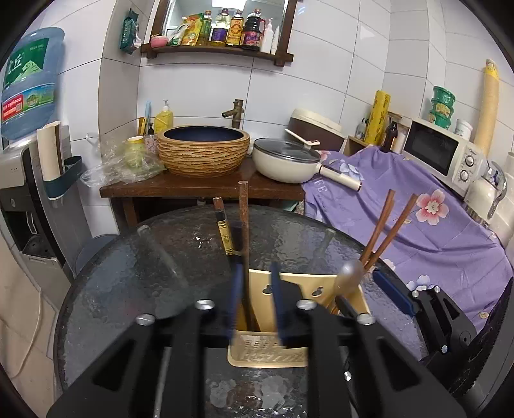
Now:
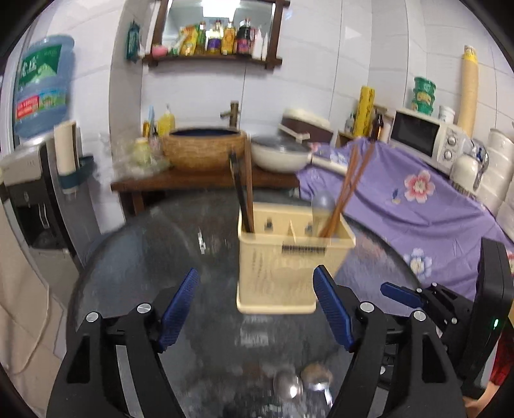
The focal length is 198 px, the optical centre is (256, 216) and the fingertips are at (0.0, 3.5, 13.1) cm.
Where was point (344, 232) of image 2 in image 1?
[360, 302]
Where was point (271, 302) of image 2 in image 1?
[265, 361]
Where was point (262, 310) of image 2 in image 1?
[255, 364]
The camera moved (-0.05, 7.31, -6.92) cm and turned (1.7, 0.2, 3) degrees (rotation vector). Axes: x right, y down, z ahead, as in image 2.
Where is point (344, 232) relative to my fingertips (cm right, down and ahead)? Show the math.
Match in image 1: (360, 302)
Lens distortion: too large to triangulate
Estimated depth: about 24.7 cm
Right of the camera: about 11.7 cm
Down from the camera: about 2.2 cm
Offset = (right, down, depth) - fingertips = (11.7, 2.2, 24.7) - (0.0, 3.5, 13.1) = (11.7, -1.3, 11.6) cm
Would the fingertips close on that exact spot? no
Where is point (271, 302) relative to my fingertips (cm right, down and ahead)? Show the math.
Match in image 1: (265, 361)
Lens distortion: too large to triangulate
Estimated depth: about 28.0 cm
Right of the camera: about 2.2 cm
Down from the camera: about 13.1 cm
Offset = (right, down, depth) - fingertips = (2.2, 13.1, 28.0) - (0.0, 3.5, 13.1) = (2.2, 9.6, 14.9) cm
Would the fingertips close on that exact spot? no
